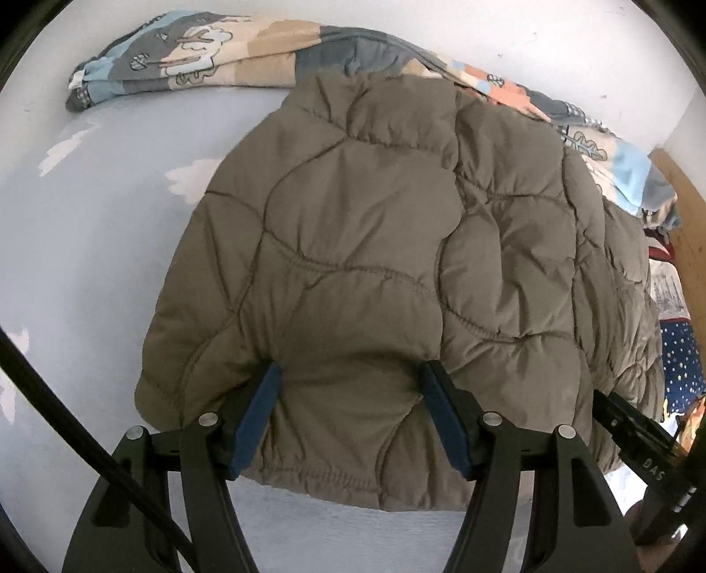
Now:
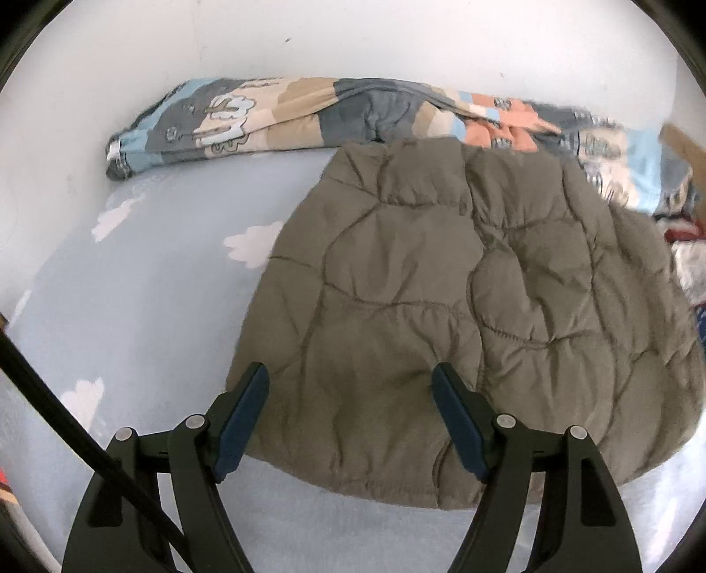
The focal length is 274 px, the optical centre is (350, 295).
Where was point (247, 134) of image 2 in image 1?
[216, 66]
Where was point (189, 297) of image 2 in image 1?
[121, 235]
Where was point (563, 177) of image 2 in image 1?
[564, 157]
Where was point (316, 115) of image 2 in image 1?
[293, 54]
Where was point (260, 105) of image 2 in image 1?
[236, 38]
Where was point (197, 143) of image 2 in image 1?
[162, 73]
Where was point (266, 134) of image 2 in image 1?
[236, 68]
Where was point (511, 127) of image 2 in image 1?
[500, 103]
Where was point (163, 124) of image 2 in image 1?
[131, 52]
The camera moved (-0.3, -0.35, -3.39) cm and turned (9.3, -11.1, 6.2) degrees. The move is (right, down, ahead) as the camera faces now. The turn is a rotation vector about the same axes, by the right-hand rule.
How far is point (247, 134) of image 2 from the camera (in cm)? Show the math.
Match in image 1: (216, 66)
Lens distortion: too large to triangulate
Depth: about 45.1 cm
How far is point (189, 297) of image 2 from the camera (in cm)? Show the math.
Match in image 1: (121, 235)
Lens distortion: too large to triangulate
Depth: about 25.9 cm
